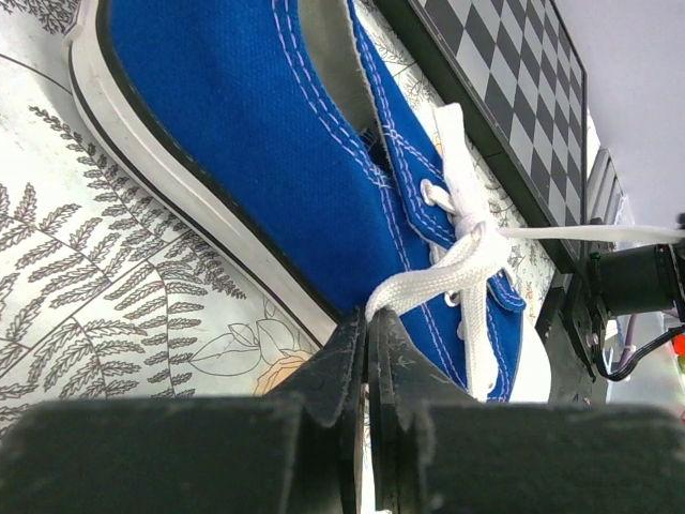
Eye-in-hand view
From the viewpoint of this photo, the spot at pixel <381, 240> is 13.7 centimetres away.
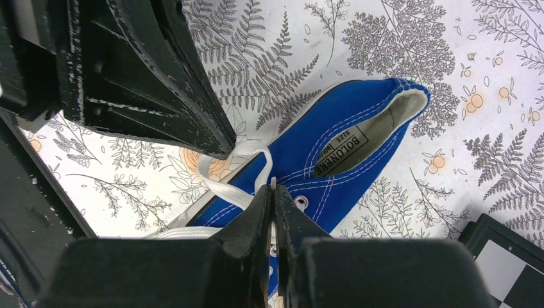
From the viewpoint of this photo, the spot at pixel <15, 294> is 22.3 centimetres away.
